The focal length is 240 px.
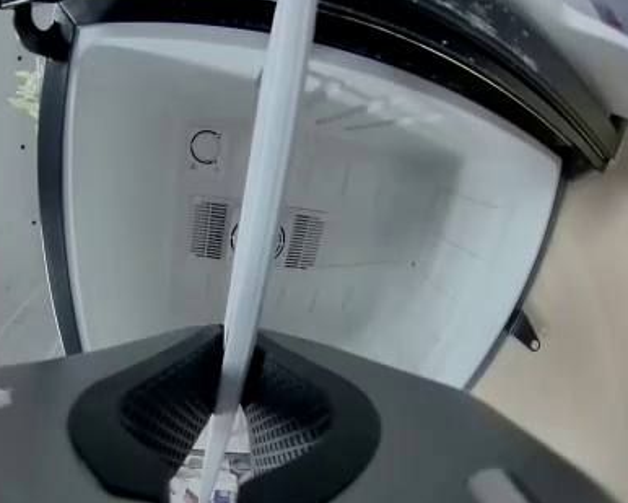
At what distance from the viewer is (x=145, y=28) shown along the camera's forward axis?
0.254 ft

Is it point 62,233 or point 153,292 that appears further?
point 153,292

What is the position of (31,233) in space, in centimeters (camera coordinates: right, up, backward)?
(-388.2, 9.9, -199.3)

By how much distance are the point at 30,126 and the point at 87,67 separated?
3917mm

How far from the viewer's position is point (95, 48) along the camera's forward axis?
0.071 metres

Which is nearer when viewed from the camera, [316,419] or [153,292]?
[316,419]

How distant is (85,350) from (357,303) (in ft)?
1.377

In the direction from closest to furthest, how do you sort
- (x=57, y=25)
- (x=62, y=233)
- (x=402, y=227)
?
(x=57, y=25) < (x=62, y=233) < (x=402, y=227)

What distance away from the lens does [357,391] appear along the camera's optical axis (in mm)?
75

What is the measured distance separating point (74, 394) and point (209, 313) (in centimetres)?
38.6

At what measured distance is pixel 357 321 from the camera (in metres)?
0.488

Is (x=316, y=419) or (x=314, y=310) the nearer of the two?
(x=316, y=419)

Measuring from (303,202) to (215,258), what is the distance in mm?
163

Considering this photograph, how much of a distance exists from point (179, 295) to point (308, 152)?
0.313 m

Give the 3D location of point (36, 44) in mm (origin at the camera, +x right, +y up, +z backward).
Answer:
(-140, 110, -46)

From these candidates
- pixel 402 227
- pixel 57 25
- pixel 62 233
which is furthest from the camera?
pixel 402 227

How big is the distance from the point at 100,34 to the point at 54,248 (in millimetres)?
141

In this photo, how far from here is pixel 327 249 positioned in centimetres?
41.2

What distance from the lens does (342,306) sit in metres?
0.466

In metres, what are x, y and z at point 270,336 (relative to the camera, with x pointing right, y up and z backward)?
(-0.016, -0.035, -0.100)

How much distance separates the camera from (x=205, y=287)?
381mm

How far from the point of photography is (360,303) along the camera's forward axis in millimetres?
474

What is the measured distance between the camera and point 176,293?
36.9 centimetres
